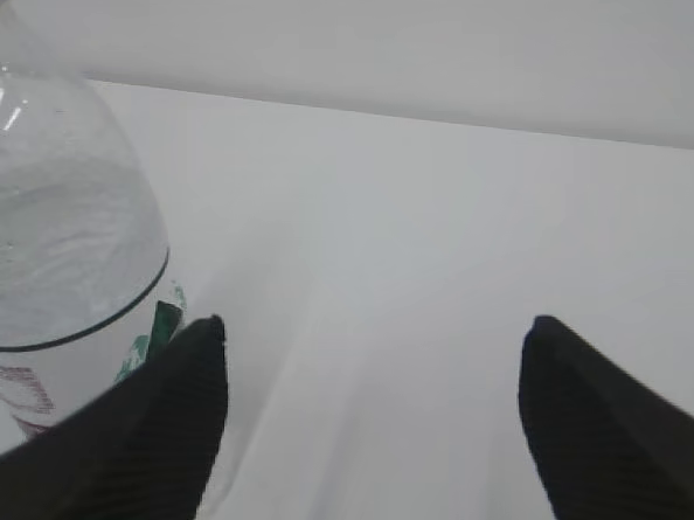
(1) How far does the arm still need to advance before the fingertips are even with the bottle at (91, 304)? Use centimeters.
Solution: Roughly 3.3 centimeters.
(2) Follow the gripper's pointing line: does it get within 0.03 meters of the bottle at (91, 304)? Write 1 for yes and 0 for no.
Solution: 0
